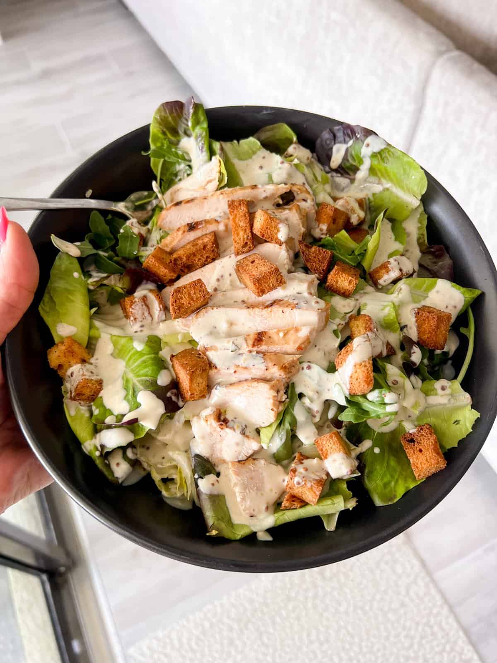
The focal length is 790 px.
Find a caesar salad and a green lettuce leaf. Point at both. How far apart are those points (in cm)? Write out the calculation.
Caesar salad: at (264, 327), depth ≈ 41.1 cm
Green lettuce leaf: at (281, 517), depth ≈ 38.4 cm
Difference in the image plane ≈ 9.4 cm
Depth difference = 41.1 - 38.4 = 2.7 cm
Distance = √(difference in the image plane² + depth difference²) = √(9.4² + 2.7²) = 9.8 cm
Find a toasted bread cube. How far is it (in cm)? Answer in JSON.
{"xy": [240, 226], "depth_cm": 41.5}
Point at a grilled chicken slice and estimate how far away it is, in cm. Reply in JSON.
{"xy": [237, 194], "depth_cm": 43.2}
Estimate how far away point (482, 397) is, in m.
0.389
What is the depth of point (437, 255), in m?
0.432
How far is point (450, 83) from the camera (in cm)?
48.7
